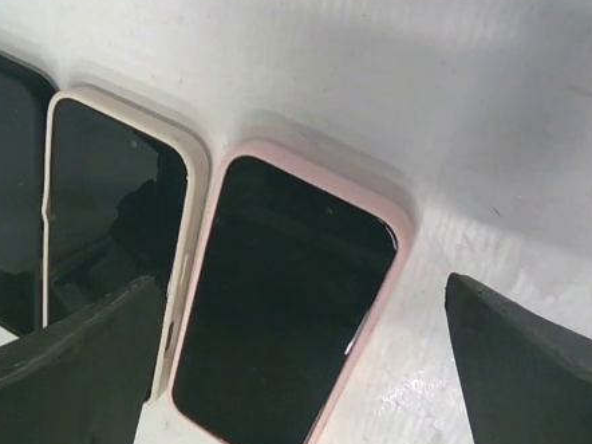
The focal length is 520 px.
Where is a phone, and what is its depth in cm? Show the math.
Location: (302, 251)
Endpoints: (199, 271), (359, 351)
Apparent span = sqrt((359 - 199)^2 + (351 - 271)^2) = 179 px
Real span: about 7.3 cm
Distance from the camera = focal length * real span / apparent span = 520 * 7.3 / 179 = 21.2 cm
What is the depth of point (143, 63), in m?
0.201
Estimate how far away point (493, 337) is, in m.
0.111
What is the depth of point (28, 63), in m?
0.225
